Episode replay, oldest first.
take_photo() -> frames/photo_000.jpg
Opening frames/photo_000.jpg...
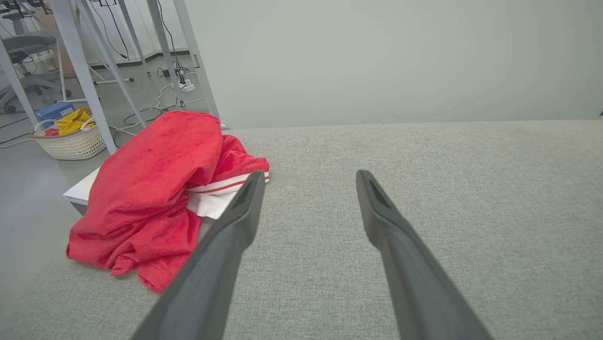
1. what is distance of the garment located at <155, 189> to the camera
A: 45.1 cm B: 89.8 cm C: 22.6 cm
C: 22.6 cm
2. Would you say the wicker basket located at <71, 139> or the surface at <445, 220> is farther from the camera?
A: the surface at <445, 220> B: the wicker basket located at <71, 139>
B: the wicker basket located at <71, 139>
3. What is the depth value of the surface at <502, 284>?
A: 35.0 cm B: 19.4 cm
B: 19.4 cm
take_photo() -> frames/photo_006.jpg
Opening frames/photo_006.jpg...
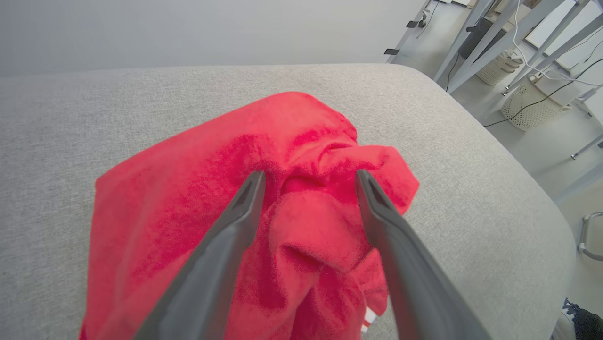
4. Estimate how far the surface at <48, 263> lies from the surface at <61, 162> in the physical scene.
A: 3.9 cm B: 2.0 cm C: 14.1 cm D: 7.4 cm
D: 7.4 cm
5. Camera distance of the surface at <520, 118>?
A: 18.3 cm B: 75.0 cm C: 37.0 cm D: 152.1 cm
D: 152.1 cm
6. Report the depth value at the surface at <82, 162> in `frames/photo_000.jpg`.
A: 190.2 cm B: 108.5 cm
B: 108.5 cm
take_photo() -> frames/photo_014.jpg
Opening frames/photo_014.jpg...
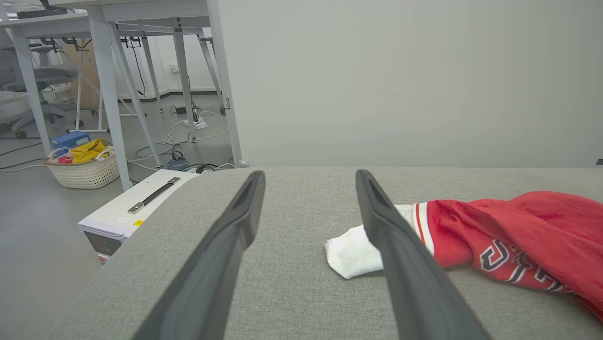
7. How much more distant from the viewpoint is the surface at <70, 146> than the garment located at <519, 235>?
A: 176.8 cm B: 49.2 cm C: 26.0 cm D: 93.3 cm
D: 93.3 cm
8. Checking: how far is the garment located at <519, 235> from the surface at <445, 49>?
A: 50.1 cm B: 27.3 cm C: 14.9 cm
A: 50.1 cm
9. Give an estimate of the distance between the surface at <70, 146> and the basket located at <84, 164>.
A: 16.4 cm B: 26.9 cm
B: 26.9 cm
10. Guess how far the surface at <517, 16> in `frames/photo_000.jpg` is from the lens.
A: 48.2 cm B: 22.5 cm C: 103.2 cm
A: 48.2 cm
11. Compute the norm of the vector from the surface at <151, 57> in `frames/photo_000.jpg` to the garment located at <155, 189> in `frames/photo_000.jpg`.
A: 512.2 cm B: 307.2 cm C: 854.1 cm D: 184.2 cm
B: 307.2 cm
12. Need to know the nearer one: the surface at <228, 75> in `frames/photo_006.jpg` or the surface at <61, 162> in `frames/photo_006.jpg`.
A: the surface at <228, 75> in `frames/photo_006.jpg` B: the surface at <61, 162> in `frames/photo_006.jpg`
B: the surface at <61, 162> in `frames/photo_006.jpg`
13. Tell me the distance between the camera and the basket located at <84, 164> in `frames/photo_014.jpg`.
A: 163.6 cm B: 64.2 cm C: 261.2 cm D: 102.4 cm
D: 102.4 cm
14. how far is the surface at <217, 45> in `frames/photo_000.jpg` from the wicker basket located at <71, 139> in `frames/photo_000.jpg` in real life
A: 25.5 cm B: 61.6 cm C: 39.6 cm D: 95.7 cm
D: 95.7 cm
